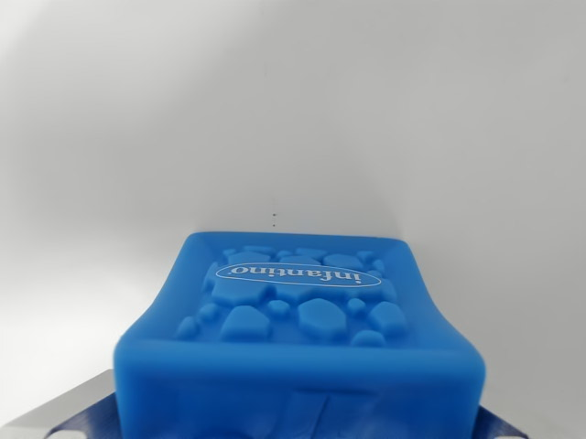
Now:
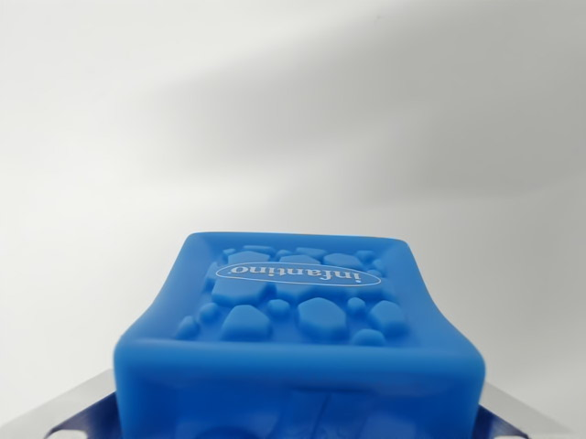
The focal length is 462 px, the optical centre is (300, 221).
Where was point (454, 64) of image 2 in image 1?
[430, 224]
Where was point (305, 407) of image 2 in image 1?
moved
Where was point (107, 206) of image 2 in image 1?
out of view
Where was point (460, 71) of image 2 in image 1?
[444, 231]
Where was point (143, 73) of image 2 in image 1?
out of view
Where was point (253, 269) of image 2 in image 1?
moved
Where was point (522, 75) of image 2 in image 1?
[560, 196]
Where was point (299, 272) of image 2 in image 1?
moved
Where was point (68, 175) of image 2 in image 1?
out of view
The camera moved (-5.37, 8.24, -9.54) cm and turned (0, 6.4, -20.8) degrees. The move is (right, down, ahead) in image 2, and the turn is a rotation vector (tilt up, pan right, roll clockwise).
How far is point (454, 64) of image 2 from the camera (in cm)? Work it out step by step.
Same point in image 1: (430, 224)
Lens distortion: small
Without the rotation = (430, 224) rotated by (0, -6.4, 20.8) degrees = (368, 260)
Shift in y = 260 - 64 = 196 px
Pixels from centre = 260 - 221 = 39 px
Depth = (focal length · move down - pixels from centre · move ahead) / shift = (462 · 8.24 - 39 · (-9.54)) / 196 = (3806.88 - (-372.06)) / 196 = 4178.94 / 196 = 21.3 cm
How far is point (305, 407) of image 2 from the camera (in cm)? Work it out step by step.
Same point in image 1: it moved, so can't triangulate
Estimated depth ≈ 7.3 cm
